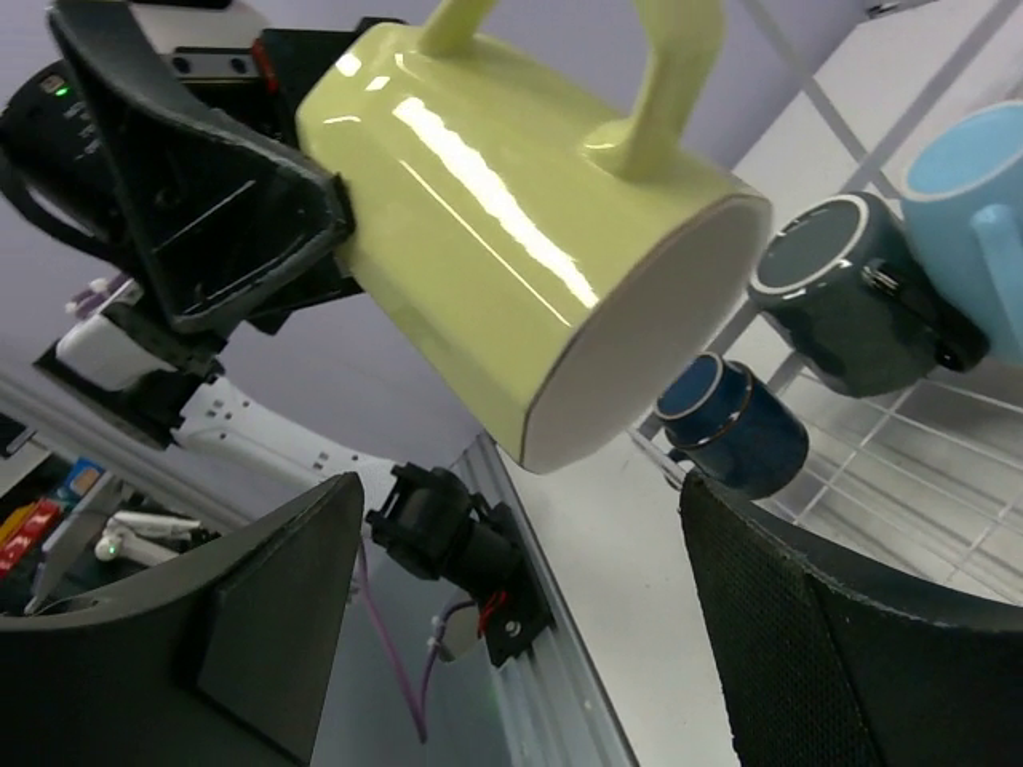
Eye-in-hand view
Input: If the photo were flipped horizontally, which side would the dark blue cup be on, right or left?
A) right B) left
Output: B
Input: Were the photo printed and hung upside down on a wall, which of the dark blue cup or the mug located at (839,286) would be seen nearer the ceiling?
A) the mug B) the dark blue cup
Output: B
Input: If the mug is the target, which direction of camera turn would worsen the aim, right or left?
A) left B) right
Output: A
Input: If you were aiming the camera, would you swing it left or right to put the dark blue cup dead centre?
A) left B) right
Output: B
